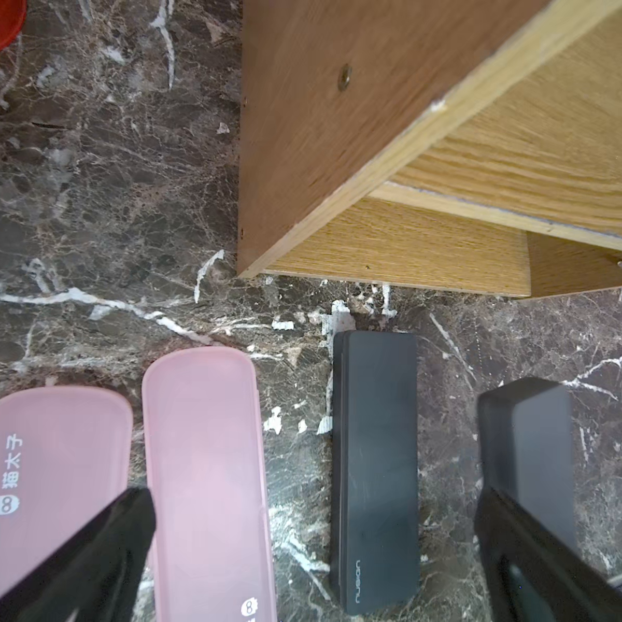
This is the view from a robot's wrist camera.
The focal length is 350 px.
how far away is the pink case at 60,426 from the camera in this shot
Say it as you would aloud. nineteen centimetres
If you want to line up with the pink case at 60,426, is it a left or a right move? left
